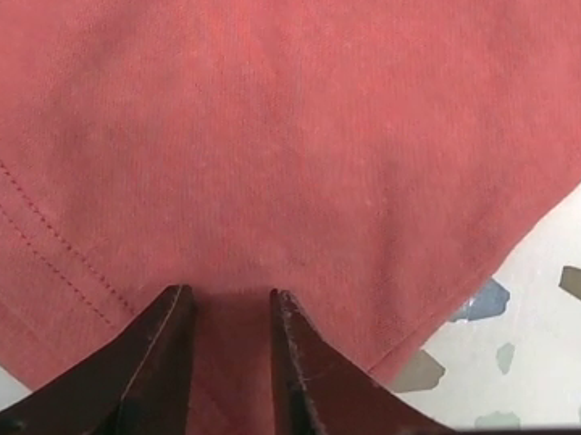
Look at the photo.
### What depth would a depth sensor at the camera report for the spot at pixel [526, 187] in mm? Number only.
162

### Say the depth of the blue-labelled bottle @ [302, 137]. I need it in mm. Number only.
blue-labelled bottle not visible

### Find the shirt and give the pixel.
[221, 52]

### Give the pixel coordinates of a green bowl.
not in frame

